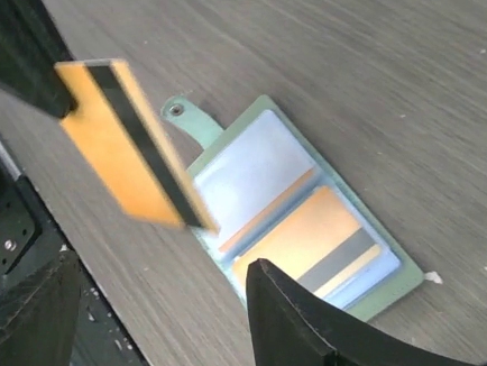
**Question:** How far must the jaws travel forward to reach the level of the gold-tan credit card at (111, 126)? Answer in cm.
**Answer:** 5.1

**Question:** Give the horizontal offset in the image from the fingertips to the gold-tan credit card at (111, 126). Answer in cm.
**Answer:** left 1.9

